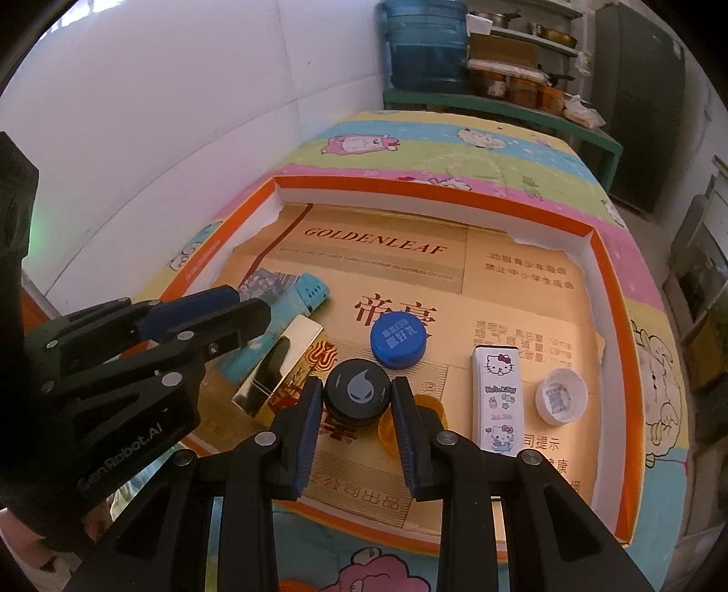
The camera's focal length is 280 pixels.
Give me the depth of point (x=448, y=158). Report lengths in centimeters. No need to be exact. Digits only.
31
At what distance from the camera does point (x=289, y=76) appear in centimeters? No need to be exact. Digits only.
32
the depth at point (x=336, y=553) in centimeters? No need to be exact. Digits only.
9
